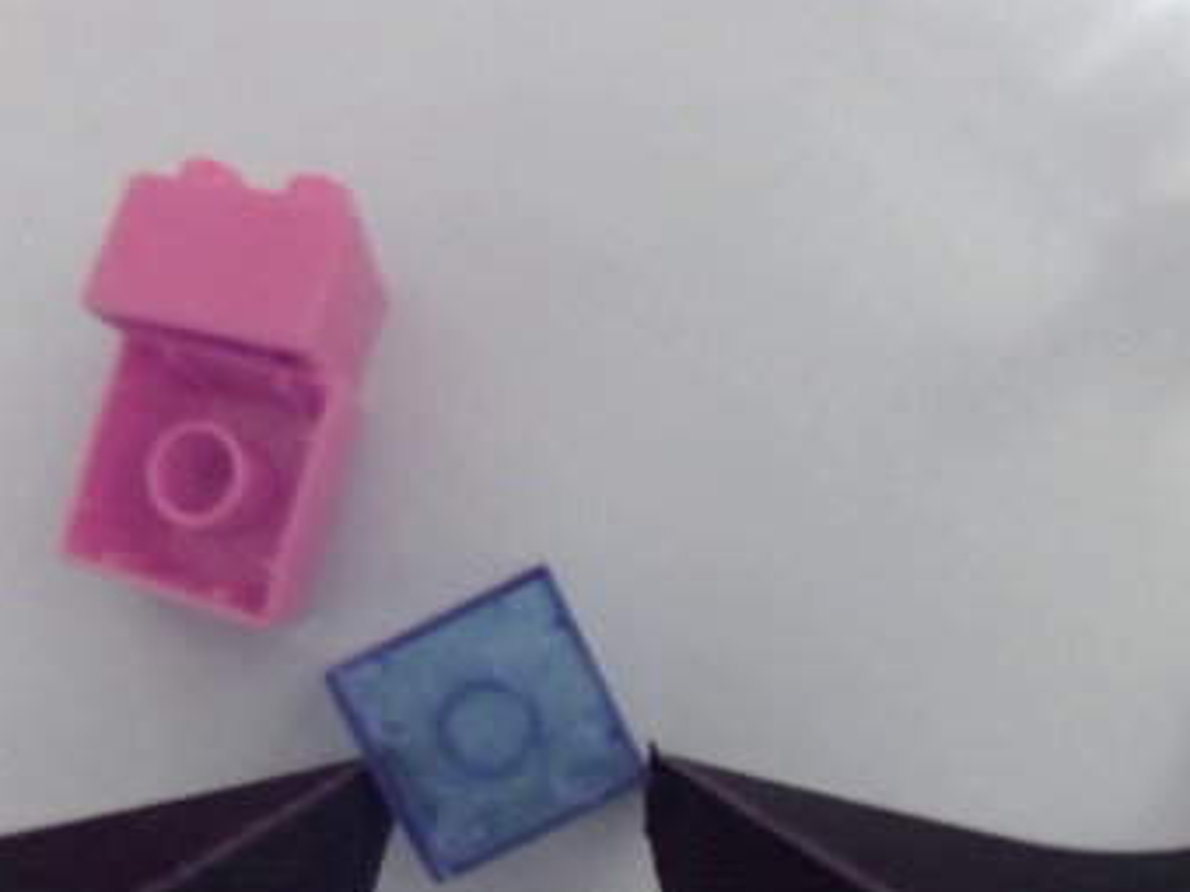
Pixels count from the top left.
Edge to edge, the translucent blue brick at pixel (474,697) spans 3.1 cm.
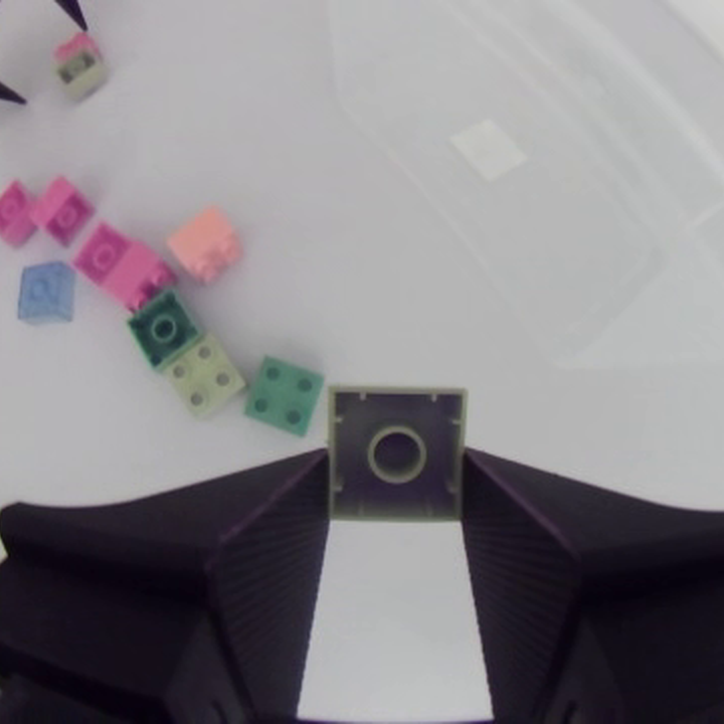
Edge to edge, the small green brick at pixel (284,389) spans 3.2 cm.
